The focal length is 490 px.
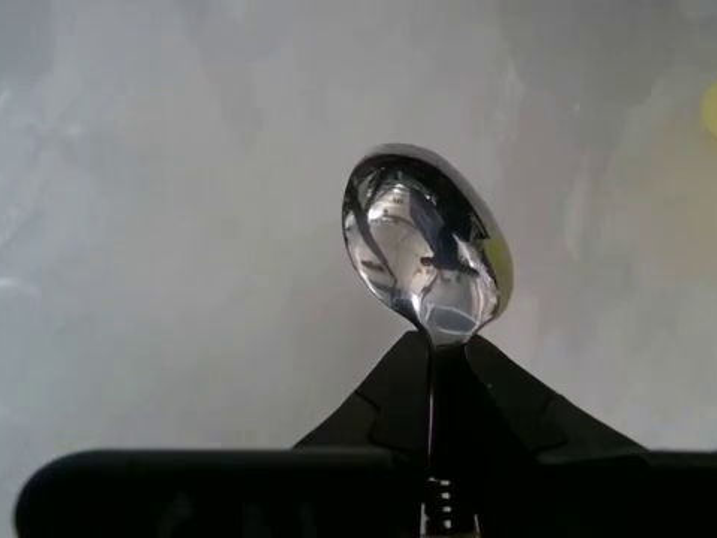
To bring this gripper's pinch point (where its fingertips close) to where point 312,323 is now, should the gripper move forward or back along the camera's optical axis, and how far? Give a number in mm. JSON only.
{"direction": "forward", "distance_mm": 67}

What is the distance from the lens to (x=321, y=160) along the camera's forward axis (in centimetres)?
20.1

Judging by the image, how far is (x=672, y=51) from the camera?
230 millimetres

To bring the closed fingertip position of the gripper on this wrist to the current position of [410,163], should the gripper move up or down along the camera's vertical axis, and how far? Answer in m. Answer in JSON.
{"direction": "up", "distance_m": 0.044}

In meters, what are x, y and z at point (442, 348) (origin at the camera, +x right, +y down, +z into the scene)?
(0.018, 0.016, 0.098)

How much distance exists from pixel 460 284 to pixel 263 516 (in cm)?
7.6

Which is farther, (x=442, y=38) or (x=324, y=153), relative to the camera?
(x=442, y=38)

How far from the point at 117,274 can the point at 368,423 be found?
0.147 m

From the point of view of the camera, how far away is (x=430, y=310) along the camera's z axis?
10.1 cm

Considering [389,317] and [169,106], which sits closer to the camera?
[389,317]

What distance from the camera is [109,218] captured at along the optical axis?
7.42 inches

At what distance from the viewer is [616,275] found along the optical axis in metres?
0.185

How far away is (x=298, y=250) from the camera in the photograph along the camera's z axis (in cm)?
18.6

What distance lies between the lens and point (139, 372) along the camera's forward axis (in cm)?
16.7

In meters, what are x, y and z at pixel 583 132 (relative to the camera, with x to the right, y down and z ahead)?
(0.102, -0.062, 0.210)

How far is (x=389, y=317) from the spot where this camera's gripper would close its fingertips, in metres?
0.069

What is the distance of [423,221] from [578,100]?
0.155 meters

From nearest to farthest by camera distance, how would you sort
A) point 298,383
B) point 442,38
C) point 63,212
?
point 298,383 < point 63,212 < point 442,38

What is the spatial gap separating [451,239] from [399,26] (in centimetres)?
16.5

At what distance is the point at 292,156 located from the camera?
201 mm

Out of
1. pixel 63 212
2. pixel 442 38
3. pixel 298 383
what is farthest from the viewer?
pixel 442 38

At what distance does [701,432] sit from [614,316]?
50 millimetres

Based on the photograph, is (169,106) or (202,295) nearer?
(202,295)

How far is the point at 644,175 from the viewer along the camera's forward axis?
0.203 meters

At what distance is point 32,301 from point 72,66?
0.106 meters

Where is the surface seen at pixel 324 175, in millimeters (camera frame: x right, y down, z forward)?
(-13, -38, 198)

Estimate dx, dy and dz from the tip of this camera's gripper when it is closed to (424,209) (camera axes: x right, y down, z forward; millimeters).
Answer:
(-3, -33, 2)
